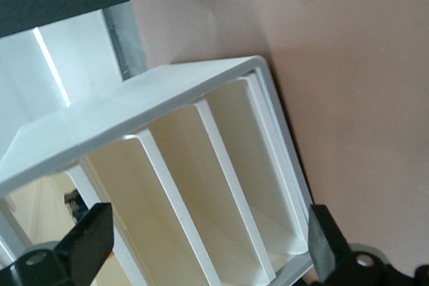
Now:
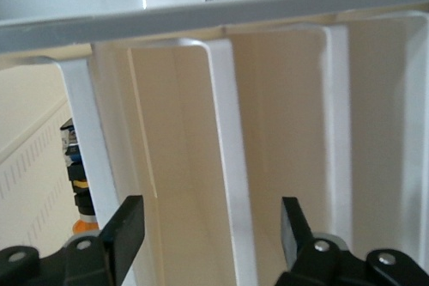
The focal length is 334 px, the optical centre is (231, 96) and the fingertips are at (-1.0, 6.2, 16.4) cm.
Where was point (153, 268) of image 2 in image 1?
[142, 276]
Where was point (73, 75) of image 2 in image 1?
[76, 174]
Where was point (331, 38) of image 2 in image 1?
[199, 108]
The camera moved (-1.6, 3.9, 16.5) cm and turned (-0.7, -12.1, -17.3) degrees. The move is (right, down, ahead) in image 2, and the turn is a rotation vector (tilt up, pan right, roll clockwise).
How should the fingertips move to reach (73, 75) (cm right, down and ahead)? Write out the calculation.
Same point in image 1: (76, 174)
Lens distortion: small
With the camera's turn undone = (76, 174) rotated by (0.7, 12.1, 17.3) degrees = (141, 128)
Disparity in x = 141 - 73 = 68 px
Pixels from centre = 141 - 231 = -90 px
Depth = (focal length · move right - pixels from centre · move ahead) / disparity = (334 · (-1.6) - (-90) · 16.5) / 68 = (-534.4 - (-1485)) / 68 = 950.6 / 68 = 14.0 cm
Right of the camera = (x - centre x) · depth / focal length = (73 - 231) · 14.0 / 334 = -6.6 cm
Down from the camera = (y - centre y) · depth / focal length = (75 - 96) · 14.0 / 334 = -0.9 cm
Offset = (right, down, depth) - fingertips = (-6.6, -0.9, 14.0) - (-1.0, 6.2, 16.4) = (-5.6, -7.1, -2.4) cm
Between the fingers? no
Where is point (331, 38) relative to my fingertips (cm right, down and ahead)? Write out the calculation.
Same point in image 1: (199, 108)
Lens distortion: small
With the camera's turn undone = (199, 108) rotated by (0.7, 12.1, 17.3) degrees = (267, 105)
Disparity in y = 105 - 38 = 67 px
Pixels from centre = 105 - 96 = 9 px
Depth = (focal length · move down - pixels from centre · move ahead) / disparity = (334 · 3.9 - 9 · 16.5) / 67 = (1302.6 - 148.5) / 67 = 1154.1 / 67 = 17.2 cm
Right of the camera = (x - centre x) · depth / focal length = (331 - 231) · 17.2 / 334 = 5.1 cm
Down from the camera = (y - centre y) · depth / focal length = (38 - 96) · 17.2 / 334 = -3.0 cm
Offset = (right, down, depth) - fingertips = (5.1, -3.0, 17.2) - (-1.0, 6.2, 16.4) = (6.1, -9.2, 0.8) cm
Between the fingers? no
